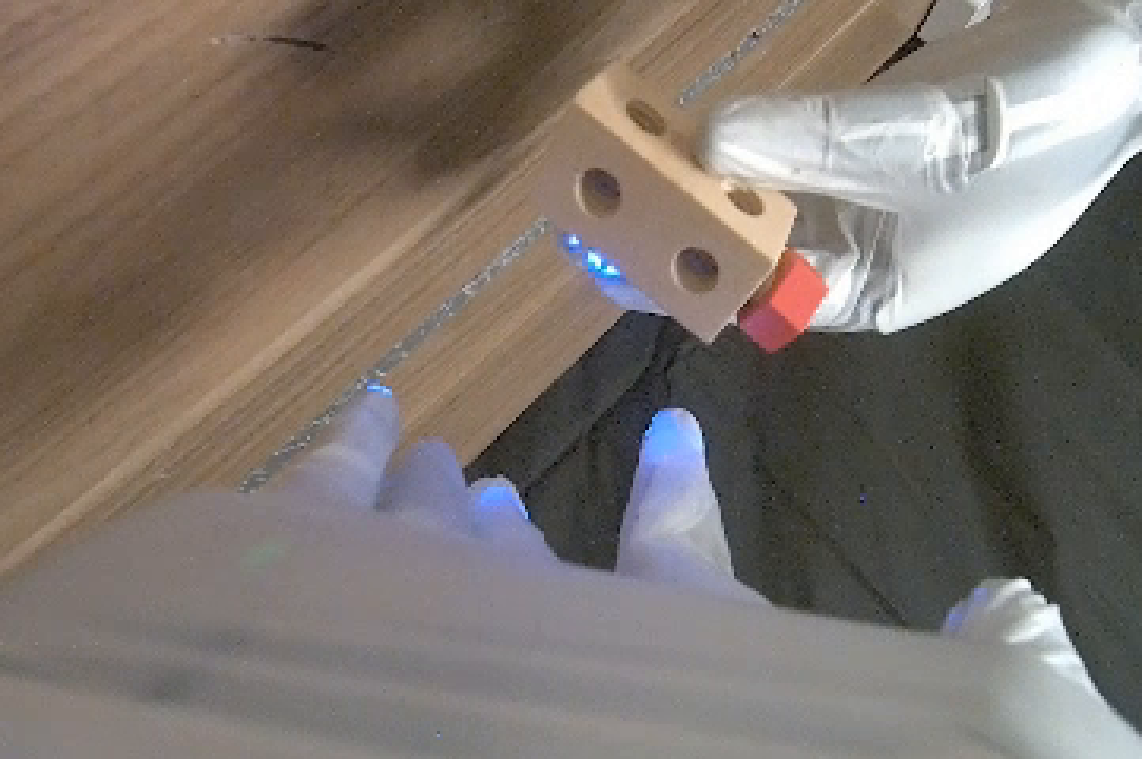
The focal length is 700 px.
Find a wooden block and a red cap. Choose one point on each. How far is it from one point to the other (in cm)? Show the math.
Wooden block: pixel (691, 229), depth: about 17.1 cm
Red cap: pixel (773, 320), depth: about 18.4 cm
Offset across the image: about 3.0 cm
Depth offset = 18.4 - 17.1 = 1.3 cm
Total distance = sqrt(offset across the image^2 + depth offset^2) = sqrt(3.0^2 + 1.3^2) = 3.3 cm
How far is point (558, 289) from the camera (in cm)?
49.5
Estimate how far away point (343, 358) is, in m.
0.337
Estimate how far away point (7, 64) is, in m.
0.151
